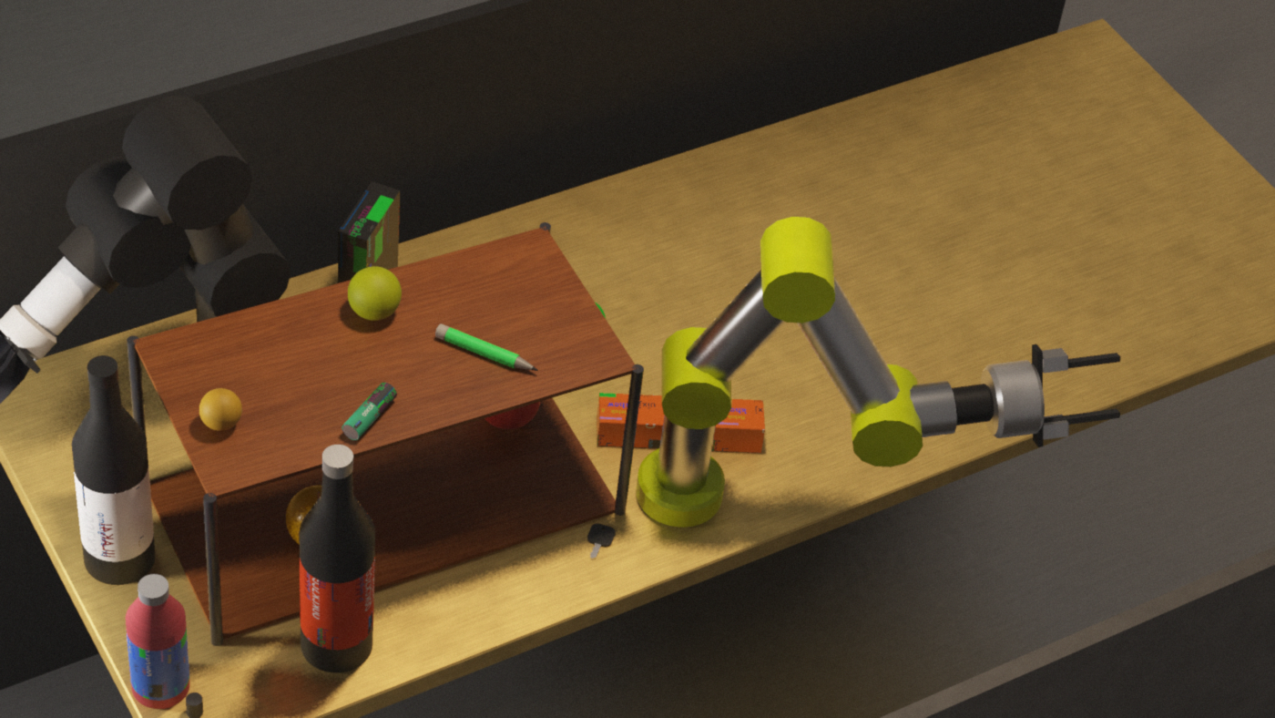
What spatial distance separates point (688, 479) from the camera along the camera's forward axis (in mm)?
2886

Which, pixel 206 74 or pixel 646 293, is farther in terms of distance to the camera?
pixel 206 74

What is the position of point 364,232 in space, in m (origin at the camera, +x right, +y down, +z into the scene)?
(-0.307, -0.142, 2.949)

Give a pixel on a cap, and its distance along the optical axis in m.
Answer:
(194, 705), 2.669 m

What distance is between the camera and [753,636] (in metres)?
3.711

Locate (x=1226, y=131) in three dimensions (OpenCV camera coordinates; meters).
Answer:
(1.027, -0.396, 4.564)

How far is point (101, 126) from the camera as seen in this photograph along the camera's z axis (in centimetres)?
293.8

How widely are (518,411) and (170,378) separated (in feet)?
1.417

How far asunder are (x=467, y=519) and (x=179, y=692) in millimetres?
386

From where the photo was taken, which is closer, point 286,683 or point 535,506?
point 286,683

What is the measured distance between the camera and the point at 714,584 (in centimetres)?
376.9

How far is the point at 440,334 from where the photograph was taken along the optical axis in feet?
9.033

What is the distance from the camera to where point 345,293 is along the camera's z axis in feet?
9.175

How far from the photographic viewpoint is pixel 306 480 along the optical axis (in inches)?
114.58

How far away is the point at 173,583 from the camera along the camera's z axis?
9.195 ft

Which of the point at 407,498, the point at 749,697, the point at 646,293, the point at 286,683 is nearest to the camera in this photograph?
the point at 286,683

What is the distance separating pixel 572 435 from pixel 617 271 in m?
0.282

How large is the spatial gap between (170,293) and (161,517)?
41.2cm
